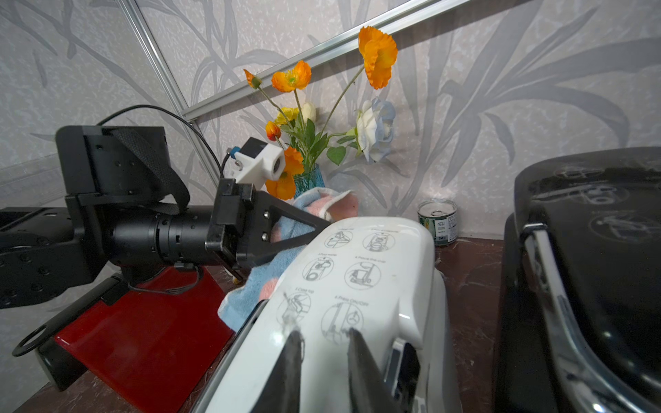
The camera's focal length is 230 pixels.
The distance between the lens and the spot at pixel (176, 241) is 21.0 centimetres.
The distance between the lens and the spot at pixel (113, 395) is 43.0 centimetres.
The distance between the lens and the spot at pixel (136, 342) is 33.2 centimetres.
The distance between the lens and the spot at pixel (572, 180) is 15.6 centimetres.
The distance between the lens and the spot at pixel (101, 111) is 61.2 centimetres.
The distance between the lens and the spot at pixel (280, 88) is 32.8 centimetres.
The distance of the spot at pixel (136, 342) from the spot at pixel (176, 241) is about 23.6 centimetres.
The spot at pixel (280, 88) and the spot at pixel (113, 395) sit about 59.1 centimetres from each other.
